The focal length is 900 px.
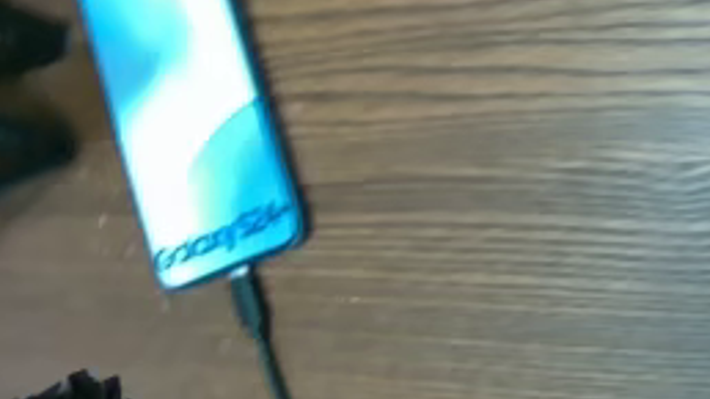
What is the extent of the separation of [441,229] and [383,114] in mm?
48

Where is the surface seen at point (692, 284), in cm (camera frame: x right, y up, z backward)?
(10.7, -2.8, -27.5)

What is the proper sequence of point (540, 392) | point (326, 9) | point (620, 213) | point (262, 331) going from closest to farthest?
point (620, 213) → point (540, 392) → point (326, 9) → point (262, 331)

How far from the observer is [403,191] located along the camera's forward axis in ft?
1.083

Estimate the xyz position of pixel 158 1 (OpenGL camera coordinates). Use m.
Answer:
(-0.077, 0.080, -0.375)

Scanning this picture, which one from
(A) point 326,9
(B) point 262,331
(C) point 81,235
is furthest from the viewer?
(C) point 81,235

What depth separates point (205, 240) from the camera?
1.221 feet

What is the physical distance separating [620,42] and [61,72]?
0.834 feet

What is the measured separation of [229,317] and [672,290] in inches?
7.10

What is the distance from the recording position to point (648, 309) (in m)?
0.284

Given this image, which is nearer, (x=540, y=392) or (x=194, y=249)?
(x=540, y=392)

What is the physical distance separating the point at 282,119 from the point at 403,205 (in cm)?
6.2

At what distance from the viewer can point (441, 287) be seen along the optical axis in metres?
0.325

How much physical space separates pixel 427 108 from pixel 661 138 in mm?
86

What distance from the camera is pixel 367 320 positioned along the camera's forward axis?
344 mm

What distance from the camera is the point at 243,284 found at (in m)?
0.369

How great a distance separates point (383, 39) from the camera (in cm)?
32.9

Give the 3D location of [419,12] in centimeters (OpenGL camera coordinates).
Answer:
(2.4, 6.7, -32.0)

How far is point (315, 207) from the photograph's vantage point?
0.352 m

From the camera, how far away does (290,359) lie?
364mm

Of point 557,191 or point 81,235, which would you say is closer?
point 557,191

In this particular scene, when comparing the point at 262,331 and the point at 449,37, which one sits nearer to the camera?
the point at 449,37
